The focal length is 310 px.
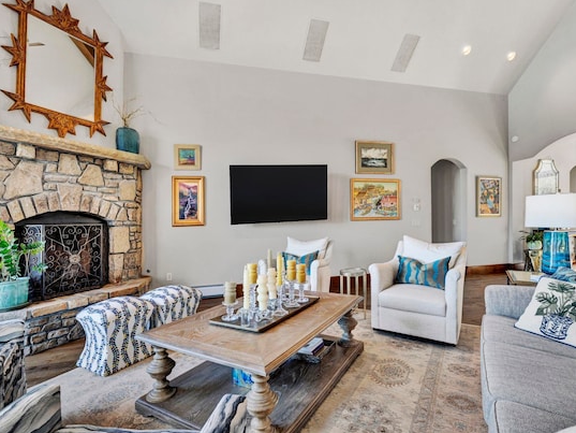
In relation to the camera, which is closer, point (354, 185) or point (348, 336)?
point (348, 336)

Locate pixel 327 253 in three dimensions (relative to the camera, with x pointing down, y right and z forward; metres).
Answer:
(0.48, 0.51, 4.02)

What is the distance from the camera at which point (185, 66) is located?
14.5ft

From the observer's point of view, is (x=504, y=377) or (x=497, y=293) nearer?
(x=504, y=377)

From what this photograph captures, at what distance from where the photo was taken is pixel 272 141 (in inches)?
188

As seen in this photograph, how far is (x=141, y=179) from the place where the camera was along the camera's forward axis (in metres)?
4.26

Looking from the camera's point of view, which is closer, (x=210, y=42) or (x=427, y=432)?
(x=427, y=432)

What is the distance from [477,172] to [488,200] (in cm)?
58

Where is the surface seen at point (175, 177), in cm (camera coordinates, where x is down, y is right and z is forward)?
(-55, -162, 438)

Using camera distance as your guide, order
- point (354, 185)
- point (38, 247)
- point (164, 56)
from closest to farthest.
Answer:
point (38, 247), point (164, 56), point (354, 185)

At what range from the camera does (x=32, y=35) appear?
3046mm

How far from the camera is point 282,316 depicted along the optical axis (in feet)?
6.75

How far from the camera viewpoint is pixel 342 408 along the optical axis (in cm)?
192

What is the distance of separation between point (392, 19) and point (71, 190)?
4.80m

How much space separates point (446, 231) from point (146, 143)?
5.87m

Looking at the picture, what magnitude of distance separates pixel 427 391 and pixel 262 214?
120 inches

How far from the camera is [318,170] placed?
4786 mm

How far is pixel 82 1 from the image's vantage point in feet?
11.6

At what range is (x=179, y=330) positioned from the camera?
6.13 ft

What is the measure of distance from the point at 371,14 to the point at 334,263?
12.2 feet

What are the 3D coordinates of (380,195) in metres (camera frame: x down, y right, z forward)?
(-0.36, 1.56, 5.27)

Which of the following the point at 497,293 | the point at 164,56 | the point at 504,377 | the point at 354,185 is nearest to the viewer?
the point at 504,377

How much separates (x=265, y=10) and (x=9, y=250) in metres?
4.02
